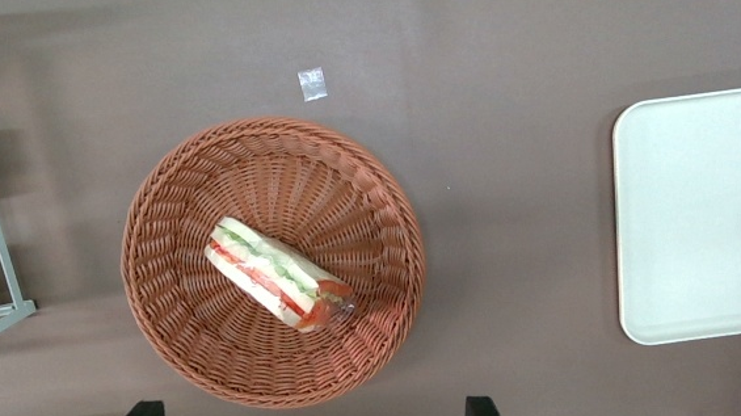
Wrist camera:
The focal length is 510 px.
**If the sandwich switched sides relative to the gripper, would it end up on the camera's right?**
yes

**In the camera's view, would moving the gripper a little to the right bring it sideways nearer to the sandwich?**
no

